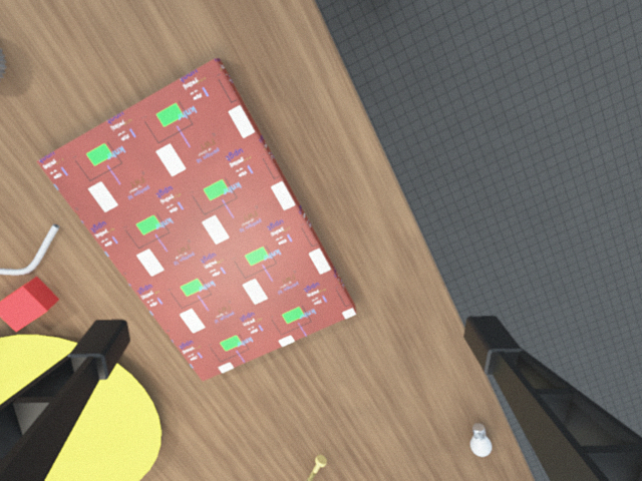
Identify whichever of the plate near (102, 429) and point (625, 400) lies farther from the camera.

point (625, 400)

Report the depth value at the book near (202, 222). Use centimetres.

35.8

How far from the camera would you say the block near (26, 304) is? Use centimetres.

37.9

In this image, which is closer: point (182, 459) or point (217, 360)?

point (217, 360)

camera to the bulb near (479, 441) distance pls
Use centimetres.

45.1

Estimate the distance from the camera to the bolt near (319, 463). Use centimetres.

46.5

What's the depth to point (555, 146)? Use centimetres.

114.8

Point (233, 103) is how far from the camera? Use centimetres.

32.4

